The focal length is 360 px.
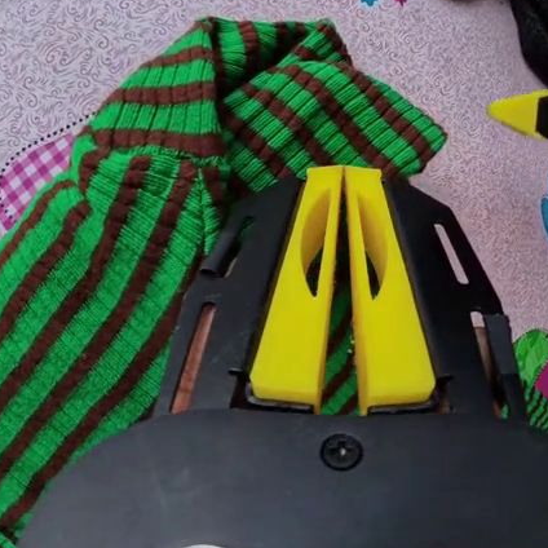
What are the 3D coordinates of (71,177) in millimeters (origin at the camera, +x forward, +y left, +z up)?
(149, 92, 38)

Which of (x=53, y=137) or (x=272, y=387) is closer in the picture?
(x=272, y=387)

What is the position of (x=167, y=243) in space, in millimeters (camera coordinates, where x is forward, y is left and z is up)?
(145, 43, 11)

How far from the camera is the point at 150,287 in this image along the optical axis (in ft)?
0.498

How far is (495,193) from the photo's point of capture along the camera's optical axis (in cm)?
25.8

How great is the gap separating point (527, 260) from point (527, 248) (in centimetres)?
1.1

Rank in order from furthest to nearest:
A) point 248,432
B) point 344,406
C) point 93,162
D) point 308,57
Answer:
point 344,406
point 308,57
point 93,162
point 248,432

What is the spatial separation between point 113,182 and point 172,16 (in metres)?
0.117

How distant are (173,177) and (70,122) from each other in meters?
0.088

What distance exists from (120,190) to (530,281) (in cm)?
33.0

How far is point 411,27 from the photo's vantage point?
215 millimetres

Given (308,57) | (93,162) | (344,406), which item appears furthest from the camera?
(344,406)

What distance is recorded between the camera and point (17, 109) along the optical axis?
16.1 centimetres

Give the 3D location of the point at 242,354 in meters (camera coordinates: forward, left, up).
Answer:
(0.075, 0.007, -0.016)

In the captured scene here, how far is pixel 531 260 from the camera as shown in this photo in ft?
0.923

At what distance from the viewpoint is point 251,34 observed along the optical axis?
16.3cm

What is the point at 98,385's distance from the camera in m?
0.159

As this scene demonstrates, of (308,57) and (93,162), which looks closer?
(93,162)

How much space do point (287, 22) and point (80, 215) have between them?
0.499 feet

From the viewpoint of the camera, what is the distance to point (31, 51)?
0.157 m

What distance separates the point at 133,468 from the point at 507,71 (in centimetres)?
37.4

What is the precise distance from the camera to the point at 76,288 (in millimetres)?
154

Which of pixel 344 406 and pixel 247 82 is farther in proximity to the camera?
pixel 344 406
